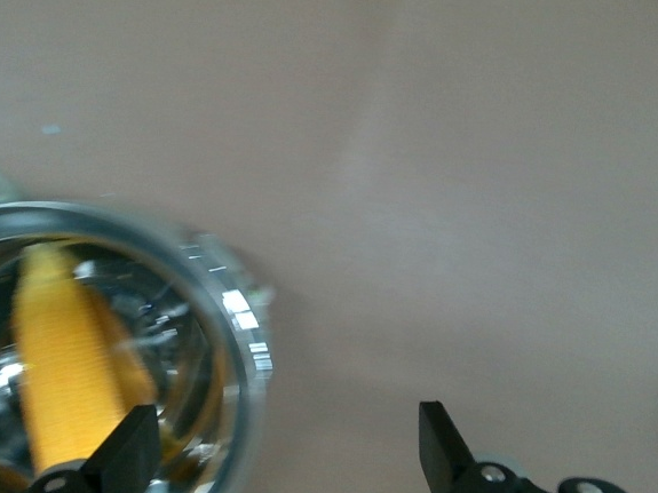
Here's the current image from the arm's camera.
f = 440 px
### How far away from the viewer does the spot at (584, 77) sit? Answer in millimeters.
457

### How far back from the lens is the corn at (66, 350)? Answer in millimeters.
280

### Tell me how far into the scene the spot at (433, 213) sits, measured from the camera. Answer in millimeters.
431

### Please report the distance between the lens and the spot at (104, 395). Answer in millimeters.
280

